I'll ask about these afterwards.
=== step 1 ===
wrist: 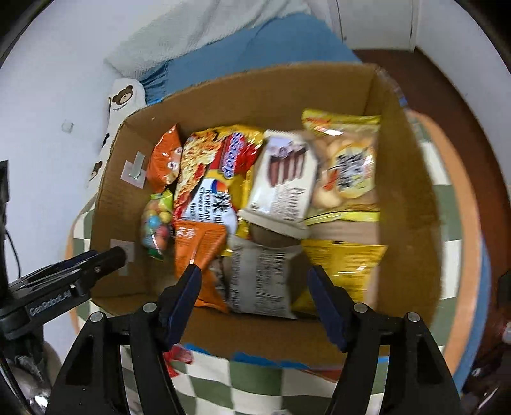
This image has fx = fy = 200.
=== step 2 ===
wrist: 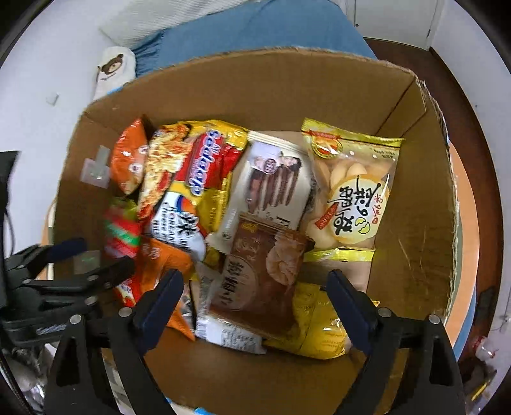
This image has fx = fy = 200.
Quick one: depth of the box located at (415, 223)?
About 0.106 metres.
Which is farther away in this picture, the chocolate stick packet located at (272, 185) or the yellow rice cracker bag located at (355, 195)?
The chocolate stick packet.
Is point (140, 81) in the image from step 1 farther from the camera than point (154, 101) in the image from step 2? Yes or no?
Yes.
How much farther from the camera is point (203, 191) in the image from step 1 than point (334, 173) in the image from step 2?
0.091 metres.
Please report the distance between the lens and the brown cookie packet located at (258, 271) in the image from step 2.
About 0.145 metres.
